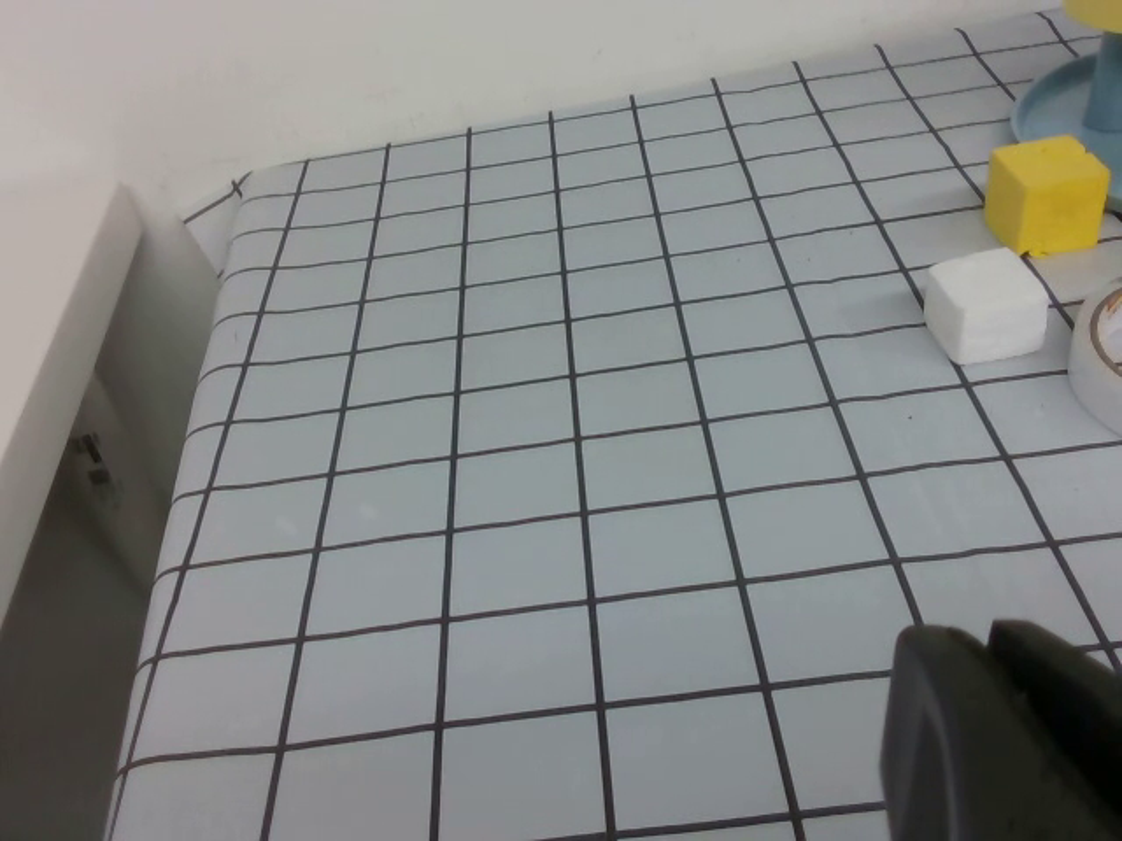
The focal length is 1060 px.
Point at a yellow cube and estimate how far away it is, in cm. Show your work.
Pixel: (1045, 193)
Opposite edges: (1047, 139), (1047, 253)
Size in pixels = 253 − 139 = 114 px
Physical size ≈ 4.8 cm
Depth = focal length × physical size / size in pixels = 1060 × 4.8 / 114 = 44.6 cm
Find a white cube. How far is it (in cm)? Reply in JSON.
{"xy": [987, 305], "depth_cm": 38.3}
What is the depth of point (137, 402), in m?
0.695
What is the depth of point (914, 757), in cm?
10.6
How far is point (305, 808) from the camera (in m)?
0.283
